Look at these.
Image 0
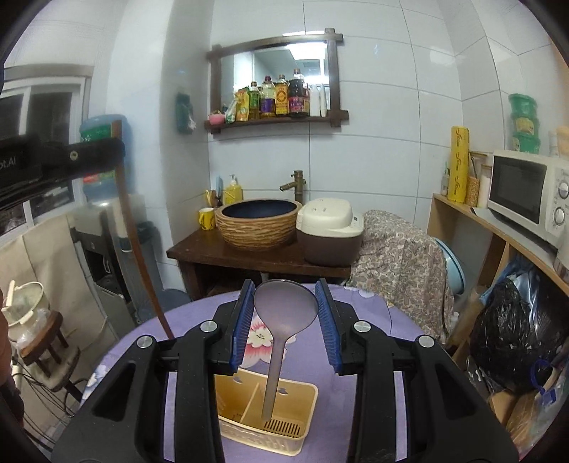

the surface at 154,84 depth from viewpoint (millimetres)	691
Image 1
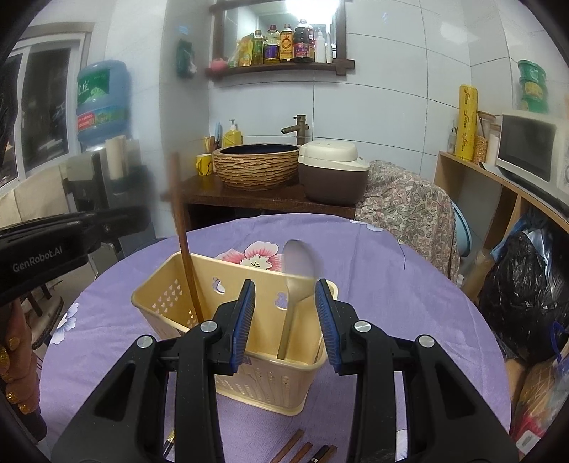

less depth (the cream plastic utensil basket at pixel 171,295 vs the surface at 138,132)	cream plastic utensil basket at pixel 171,295
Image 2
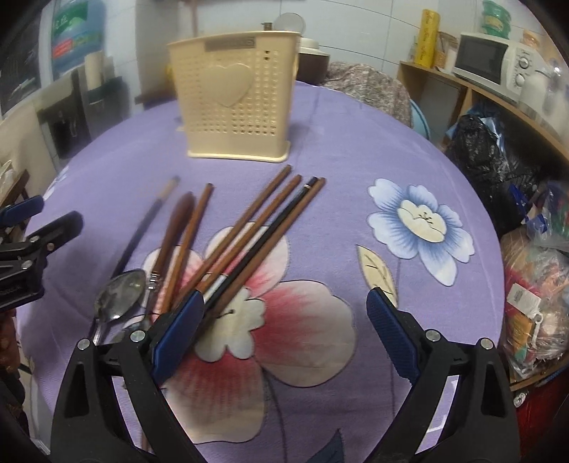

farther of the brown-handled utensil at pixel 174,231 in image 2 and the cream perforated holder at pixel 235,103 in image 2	cream perforated holder
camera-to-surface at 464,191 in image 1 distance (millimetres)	891
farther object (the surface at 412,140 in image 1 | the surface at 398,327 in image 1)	surface at 412,140 in image 1
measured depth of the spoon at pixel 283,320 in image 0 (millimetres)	110
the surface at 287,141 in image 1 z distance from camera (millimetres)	1071
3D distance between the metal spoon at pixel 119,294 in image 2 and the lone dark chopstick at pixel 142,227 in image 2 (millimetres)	70
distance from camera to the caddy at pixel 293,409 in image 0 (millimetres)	219
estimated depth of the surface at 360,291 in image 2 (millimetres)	149
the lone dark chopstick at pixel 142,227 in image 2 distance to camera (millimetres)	175
